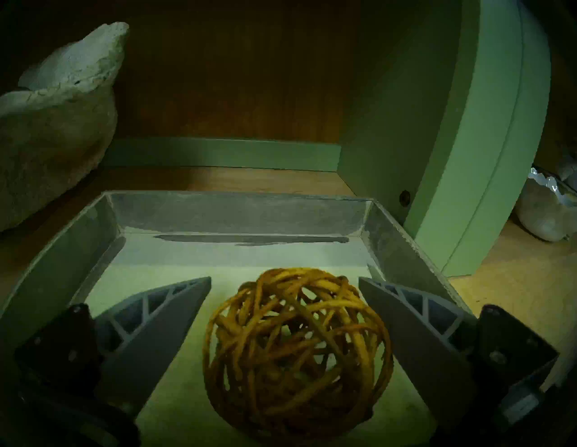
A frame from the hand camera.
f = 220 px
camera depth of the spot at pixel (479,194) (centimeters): 14.7
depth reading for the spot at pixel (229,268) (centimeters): 18.7
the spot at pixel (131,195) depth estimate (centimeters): 19.2
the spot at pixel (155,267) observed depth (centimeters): 17.9
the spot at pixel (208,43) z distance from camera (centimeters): 30.8
